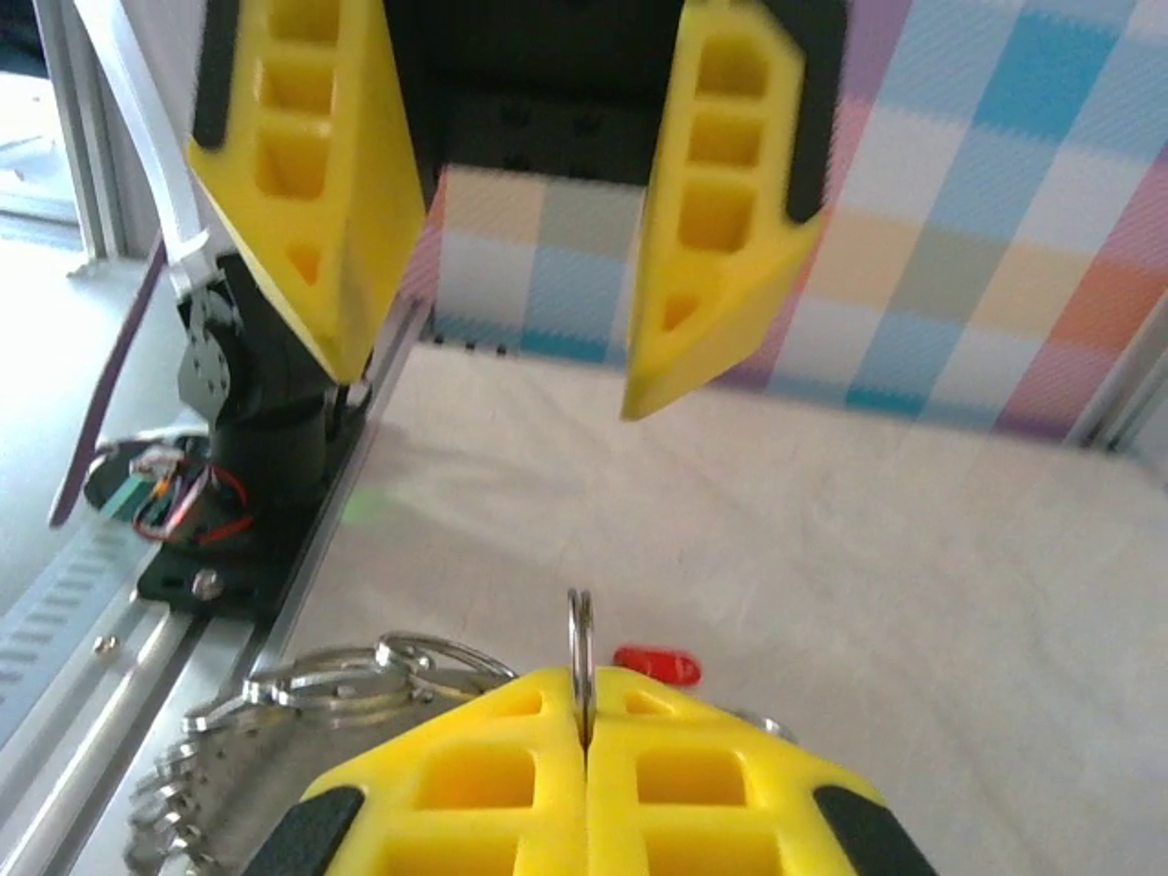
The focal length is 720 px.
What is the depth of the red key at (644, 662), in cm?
39.2
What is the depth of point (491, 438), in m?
0.527
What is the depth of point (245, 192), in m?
0.106
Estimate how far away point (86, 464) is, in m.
0.334
